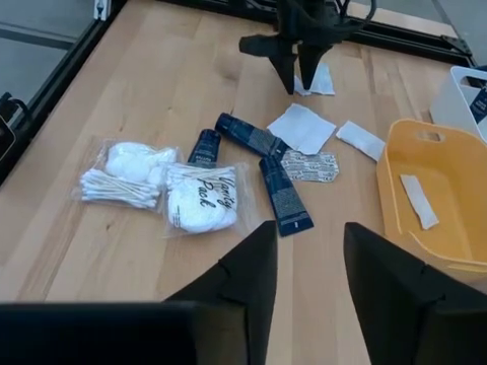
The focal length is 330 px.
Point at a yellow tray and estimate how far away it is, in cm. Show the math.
Position in the image: (475, 246)
Edges: (405, 120), (476, 281)
Apparent span = sqrt((476 - 405)^2 + (281 - 120)^2) = 176 px
Actual span: about 21.5 cm
Distance = focal length * actual span / apparent span = 330 * 21.5 / 176 = 40.3 cm
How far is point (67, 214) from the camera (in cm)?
35.3
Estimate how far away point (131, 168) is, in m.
0.375
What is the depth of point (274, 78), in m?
0.569
